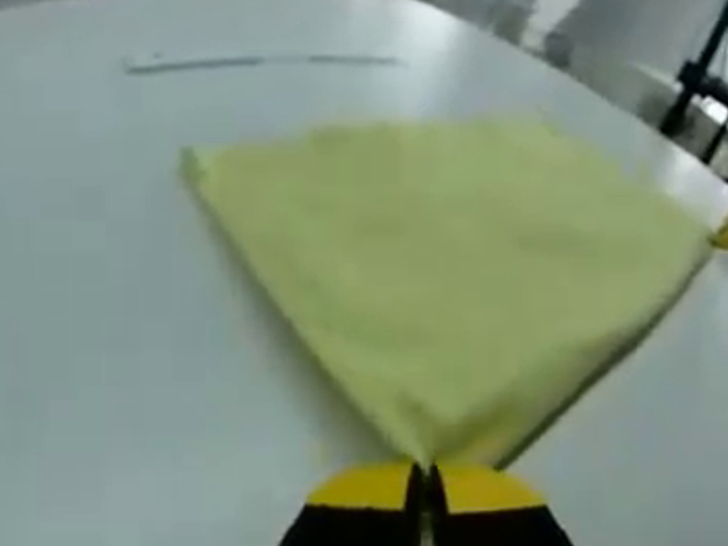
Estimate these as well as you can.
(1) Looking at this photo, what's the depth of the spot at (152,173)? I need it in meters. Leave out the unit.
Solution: 0.238
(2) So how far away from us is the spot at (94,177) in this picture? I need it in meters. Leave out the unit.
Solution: 0.228
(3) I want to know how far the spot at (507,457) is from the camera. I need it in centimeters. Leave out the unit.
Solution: 13.7
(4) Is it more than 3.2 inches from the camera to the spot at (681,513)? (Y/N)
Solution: Y
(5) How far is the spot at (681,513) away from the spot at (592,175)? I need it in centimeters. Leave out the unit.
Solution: 29.1
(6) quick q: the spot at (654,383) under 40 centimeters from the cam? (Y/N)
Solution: Y
